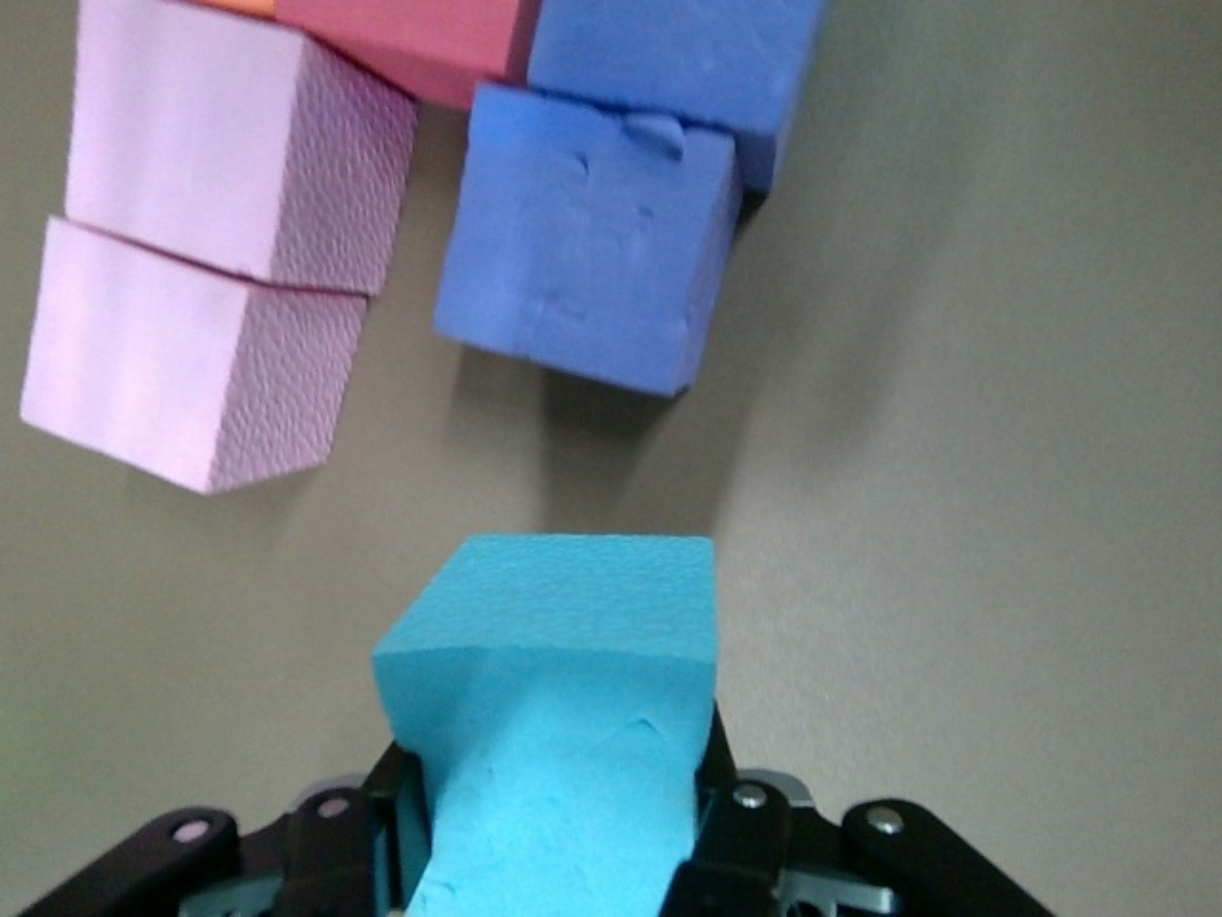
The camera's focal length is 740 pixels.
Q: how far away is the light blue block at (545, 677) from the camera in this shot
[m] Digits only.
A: 0.120
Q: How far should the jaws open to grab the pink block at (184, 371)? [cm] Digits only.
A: 5.7
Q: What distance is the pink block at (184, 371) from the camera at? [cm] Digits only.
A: 19.6
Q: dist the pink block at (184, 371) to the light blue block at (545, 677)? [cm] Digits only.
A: 14.2
